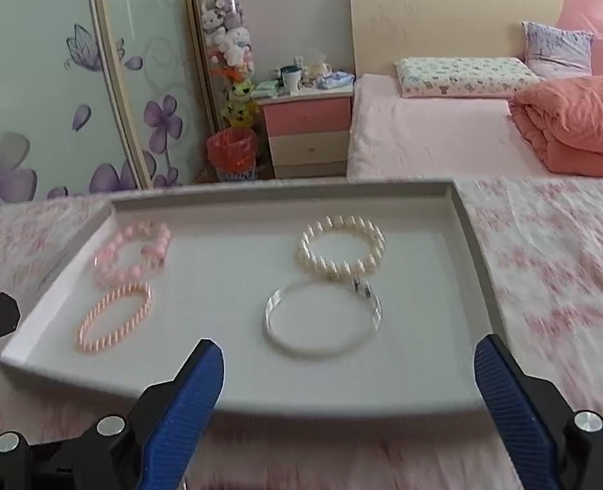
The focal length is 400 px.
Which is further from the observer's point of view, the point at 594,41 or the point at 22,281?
the point at 594,41

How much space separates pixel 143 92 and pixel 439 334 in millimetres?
1751

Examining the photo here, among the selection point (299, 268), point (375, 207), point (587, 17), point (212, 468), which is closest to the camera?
point (212, 468)

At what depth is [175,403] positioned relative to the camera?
85mm

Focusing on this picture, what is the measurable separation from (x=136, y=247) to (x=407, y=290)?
0.240 m

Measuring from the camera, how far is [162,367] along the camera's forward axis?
231 mm

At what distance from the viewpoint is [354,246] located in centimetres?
30.1

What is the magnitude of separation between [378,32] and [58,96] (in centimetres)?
154.7

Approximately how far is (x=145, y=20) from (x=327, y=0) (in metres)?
0.961

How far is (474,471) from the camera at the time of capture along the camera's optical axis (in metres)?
0.149

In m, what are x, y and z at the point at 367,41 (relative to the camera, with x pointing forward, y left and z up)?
(1.878, -0.320, 1.063)

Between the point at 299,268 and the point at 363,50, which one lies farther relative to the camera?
the point at 363,50

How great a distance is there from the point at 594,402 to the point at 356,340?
0.143m

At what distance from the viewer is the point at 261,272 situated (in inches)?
11.62

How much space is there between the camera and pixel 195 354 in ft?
0.351

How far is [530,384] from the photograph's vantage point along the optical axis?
0.078 m

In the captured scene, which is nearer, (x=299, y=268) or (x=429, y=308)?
(x=429, y=308)

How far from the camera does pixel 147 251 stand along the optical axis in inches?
12.40

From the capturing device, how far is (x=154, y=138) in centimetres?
171.6

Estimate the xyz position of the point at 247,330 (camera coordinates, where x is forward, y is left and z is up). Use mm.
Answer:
(249, 35, -54)

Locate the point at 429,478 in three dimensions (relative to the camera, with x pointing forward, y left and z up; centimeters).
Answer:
(15.2, -5.5, -10.7)

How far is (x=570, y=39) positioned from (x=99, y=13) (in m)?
2.219

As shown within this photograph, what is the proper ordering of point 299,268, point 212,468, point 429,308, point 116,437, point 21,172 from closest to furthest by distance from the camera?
point 116,437, point 212,468, point 429,308, point 299,268, point 21,172
